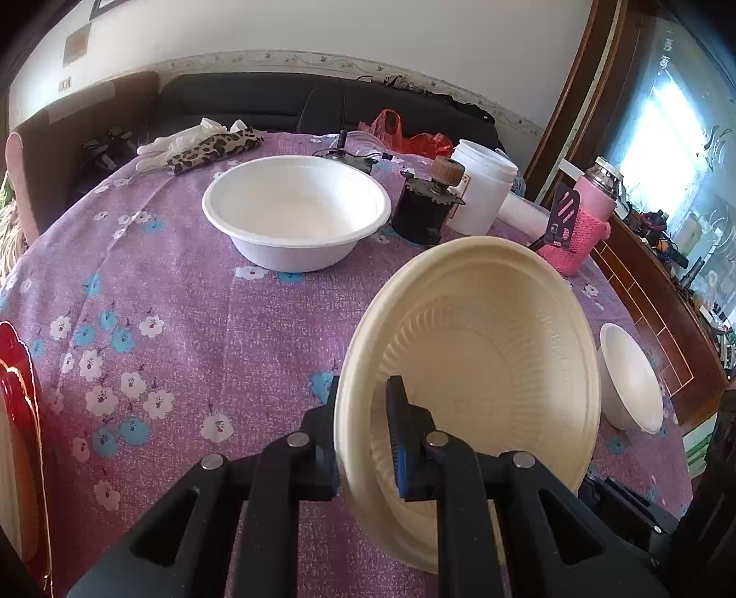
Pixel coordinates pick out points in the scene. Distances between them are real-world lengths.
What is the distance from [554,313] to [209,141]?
46.7 centimetres

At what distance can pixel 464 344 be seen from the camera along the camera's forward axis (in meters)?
0.148

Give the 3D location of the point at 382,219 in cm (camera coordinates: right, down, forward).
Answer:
(1.1, -6.8, 20.3)

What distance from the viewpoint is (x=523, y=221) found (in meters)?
0.414

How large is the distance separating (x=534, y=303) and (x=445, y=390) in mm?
69

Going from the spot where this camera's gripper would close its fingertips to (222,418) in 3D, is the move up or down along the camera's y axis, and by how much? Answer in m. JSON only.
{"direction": "down", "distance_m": 0.025}

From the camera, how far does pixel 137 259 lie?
0.185 meters

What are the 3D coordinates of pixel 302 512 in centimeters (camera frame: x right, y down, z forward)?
(-3.3, 10.1, 11.3)

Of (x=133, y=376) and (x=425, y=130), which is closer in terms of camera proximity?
(x=133, y=376)

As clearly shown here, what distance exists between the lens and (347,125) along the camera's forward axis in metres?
1.084

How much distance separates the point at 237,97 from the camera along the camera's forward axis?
95.0 cm

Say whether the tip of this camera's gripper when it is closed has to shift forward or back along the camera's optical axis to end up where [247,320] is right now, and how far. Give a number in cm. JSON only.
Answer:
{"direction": "forward", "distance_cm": 5.0}

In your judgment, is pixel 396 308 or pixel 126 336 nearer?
pixel 396 308

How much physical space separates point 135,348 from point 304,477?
156 mm

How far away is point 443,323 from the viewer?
0.143 metres

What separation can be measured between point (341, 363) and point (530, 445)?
0.425 feet

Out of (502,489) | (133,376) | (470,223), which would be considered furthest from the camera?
(470,223)

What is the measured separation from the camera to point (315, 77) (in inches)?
39.27

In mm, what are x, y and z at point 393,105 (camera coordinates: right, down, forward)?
(119, -961, 1070)

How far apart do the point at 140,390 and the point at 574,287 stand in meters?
0.500

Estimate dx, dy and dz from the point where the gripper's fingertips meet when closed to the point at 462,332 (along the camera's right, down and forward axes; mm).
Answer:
(52, -23, 16)

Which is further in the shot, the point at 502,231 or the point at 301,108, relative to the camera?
the point at 301,108

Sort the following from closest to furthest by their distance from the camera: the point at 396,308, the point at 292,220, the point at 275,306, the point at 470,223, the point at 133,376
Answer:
the point at 396,308
the point at 133,376
the point at 275,306
the point at 292,220
the point at 470,223

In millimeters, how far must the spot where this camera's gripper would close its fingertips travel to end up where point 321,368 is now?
50

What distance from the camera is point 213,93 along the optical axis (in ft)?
2.981

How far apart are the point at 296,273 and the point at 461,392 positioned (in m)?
0.150

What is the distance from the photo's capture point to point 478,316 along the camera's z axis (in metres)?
0.146
